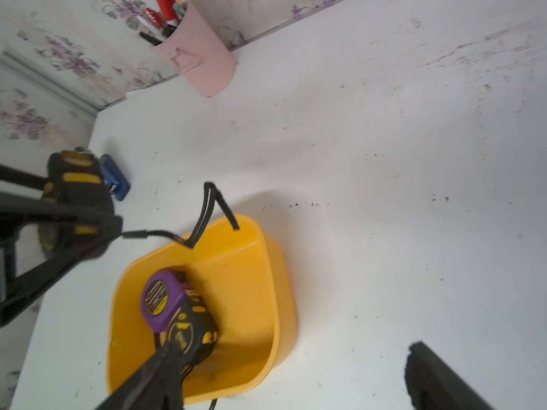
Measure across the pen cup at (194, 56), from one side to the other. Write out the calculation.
Actual size ≈ 8.8 cm
Opposite edges: (178, 73), (216, 35)
Size in pixels = √((216 − 178)² + (73 − 35)²) = 54 px
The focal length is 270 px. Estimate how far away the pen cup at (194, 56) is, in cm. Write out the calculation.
Distance = focal length × actual size ÷ size in pixels = 270 × 8.8 ÷ 54 = 44.0 cm
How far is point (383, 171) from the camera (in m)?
0.309
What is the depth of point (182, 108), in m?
0.533
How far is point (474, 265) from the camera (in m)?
0.244
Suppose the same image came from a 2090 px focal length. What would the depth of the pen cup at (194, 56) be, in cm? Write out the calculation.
Distance = focal length × actual size ÷ size in pixels = 2090 × 8.8 ÷ 54 = 340.6 cm
